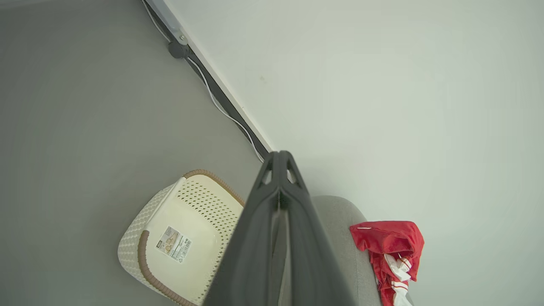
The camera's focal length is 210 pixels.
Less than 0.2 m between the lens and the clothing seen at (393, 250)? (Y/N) N
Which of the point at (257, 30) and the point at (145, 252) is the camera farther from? point at (257, 30)
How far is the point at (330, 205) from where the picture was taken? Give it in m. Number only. 0.672
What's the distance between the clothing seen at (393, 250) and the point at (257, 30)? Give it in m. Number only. 0.657
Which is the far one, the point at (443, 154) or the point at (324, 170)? point at (324, 170)
